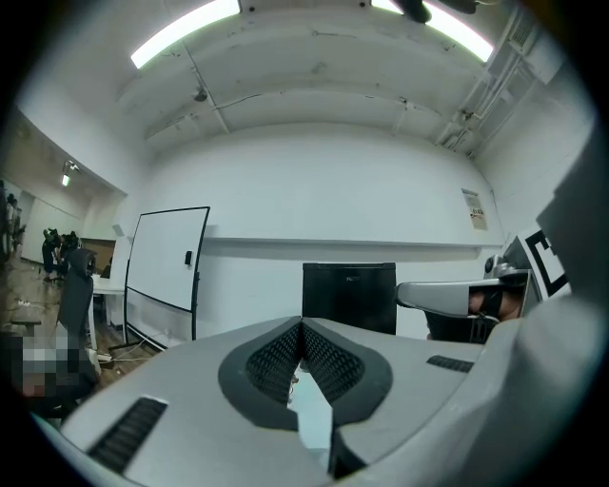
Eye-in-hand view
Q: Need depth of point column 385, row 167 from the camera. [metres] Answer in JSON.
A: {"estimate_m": 1.296}
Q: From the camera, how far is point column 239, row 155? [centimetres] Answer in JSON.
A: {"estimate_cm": 143.2}
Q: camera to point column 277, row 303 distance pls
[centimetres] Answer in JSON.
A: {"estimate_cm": 117.4}
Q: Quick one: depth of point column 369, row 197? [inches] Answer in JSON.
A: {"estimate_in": 47.8}
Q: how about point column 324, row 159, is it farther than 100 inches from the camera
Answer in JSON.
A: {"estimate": false}
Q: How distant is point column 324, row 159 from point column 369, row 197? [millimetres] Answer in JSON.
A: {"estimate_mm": 608}
